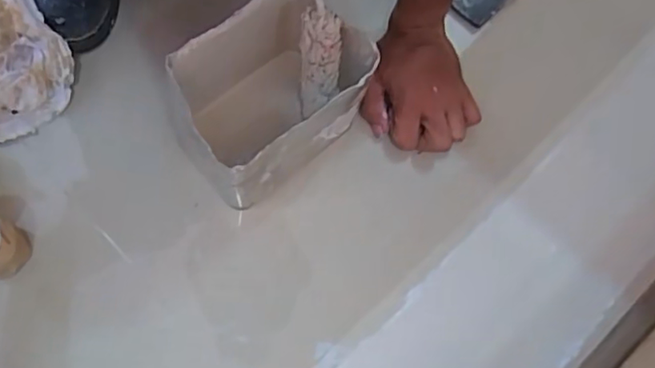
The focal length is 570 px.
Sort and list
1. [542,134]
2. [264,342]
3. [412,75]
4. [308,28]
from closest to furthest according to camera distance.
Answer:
[308,28] → [264,342] → [412,75] → [542,134]

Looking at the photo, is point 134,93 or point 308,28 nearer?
point 308,28

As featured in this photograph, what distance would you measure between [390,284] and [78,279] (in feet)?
0.970

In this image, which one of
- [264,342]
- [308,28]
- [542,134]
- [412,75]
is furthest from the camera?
[542,134]

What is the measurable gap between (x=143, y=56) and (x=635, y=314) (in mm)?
529

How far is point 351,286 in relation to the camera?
1.809 ft

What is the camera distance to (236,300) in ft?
1.728

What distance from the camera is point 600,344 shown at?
0.559m

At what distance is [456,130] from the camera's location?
0.568 meters

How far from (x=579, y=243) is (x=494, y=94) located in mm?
177

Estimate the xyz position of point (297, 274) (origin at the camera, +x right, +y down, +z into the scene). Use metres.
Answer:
(-0.031, 0.086, 0.546)

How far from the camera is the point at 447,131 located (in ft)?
1.846

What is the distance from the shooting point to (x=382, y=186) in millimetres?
588

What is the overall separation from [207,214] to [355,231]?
147 millimetres

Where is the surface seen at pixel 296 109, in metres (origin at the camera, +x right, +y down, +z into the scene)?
(-0.034, -0.076, 0.581)

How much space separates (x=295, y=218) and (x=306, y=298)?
0.079 metres

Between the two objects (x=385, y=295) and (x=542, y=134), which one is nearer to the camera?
(x=385, y=295)

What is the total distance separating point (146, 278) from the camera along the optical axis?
518 millimetres

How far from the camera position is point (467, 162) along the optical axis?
0.604m

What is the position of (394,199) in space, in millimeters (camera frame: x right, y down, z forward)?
(62, 16, 585)

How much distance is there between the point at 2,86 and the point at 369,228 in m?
0.394

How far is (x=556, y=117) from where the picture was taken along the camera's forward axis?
0.643 m
